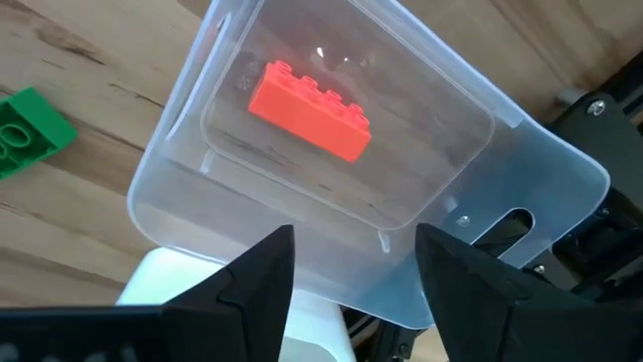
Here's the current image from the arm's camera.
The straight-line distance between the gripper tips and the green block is 186 millimetres.
